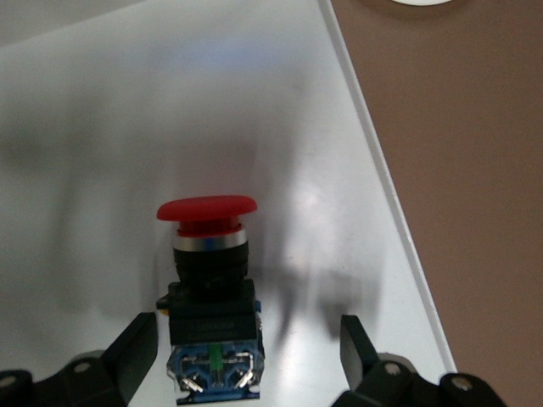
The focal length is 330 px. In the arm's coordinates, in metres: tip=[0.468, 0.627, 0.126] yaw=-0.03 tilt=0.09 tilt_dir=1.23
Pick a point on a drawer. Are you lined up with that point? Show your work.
Drawer: at (103, 127)
Going straight down, the gripper lands at: (251, 324)
Gap right in the image ~ -0.069 m
Gap up in the image ~ 0.098 m
Image right, in the arm's axes = (cos(yaw), sin(yaw)) = (cos(-0.03), sin(-0.03)) = (1.000, -0.030)
Image up, in the arm's axes = (-sin(yaw), cos(yaw)) = (0.030, 1.000)
Move = gap right * image right + gap up * image up = -0.069 * (1.000, -0.030) + 0.098 * (0.030, 1.000) = (-0.066, 0.100) m
Target = tip + move = (0.468, 0.627) + (-0.066, 0.100) = (0.402, 0.727) m
Distance to move = sqrt((-0.066)**2 + 0.100**2) = 0.120 m
Lined up (within 0.02 m)? 0.120 >= 0.02, so no
